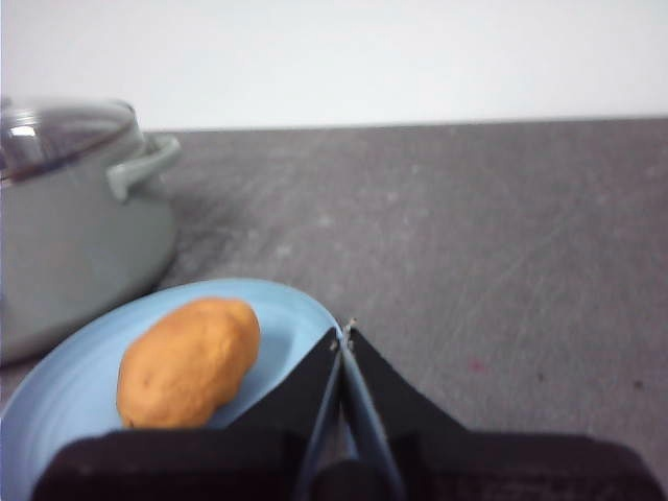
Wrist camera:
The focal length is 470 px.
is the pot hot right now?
Can't tell the pot's temperature from a photo.
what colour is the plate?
The plate is light blue.
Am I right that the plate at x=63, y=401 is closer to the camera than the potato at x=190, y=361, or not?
No.
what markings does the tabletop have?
faint scattered specks
